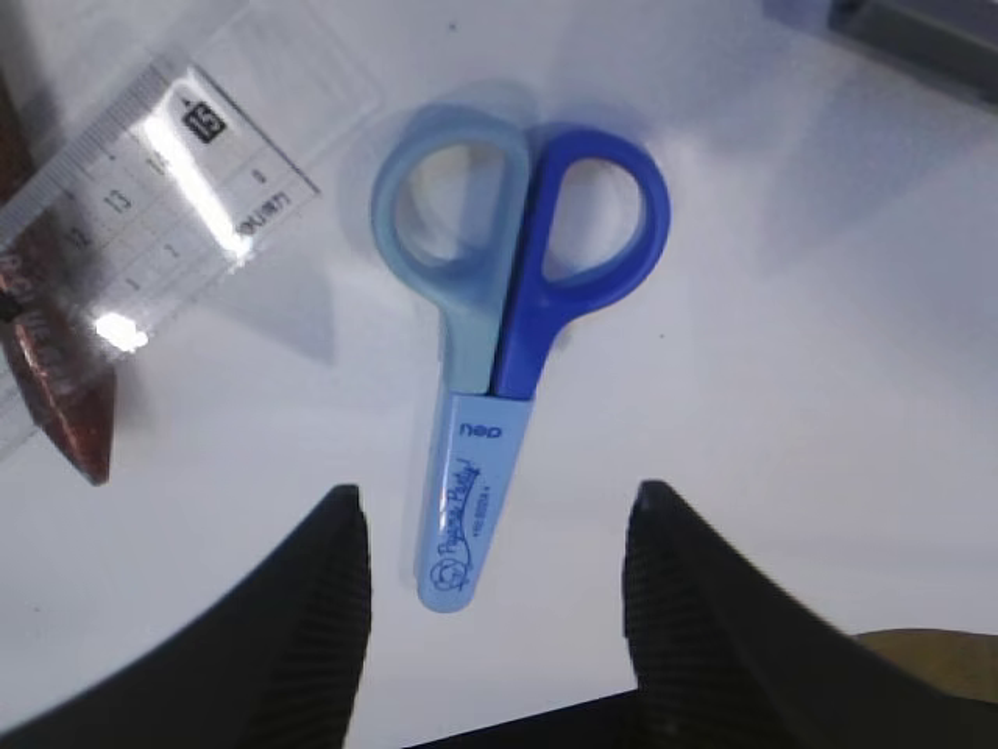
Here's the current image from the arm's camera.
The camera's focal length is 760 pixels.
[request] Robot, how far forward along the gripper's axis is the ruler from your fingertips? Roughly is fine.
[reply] 21 mm.
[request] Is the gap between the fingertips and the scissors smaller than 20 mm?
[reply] No.
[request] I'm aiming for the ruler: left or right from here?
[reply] Left.
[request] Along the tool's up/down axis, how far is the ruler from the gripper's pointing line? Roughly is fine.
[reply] 45 mm up.
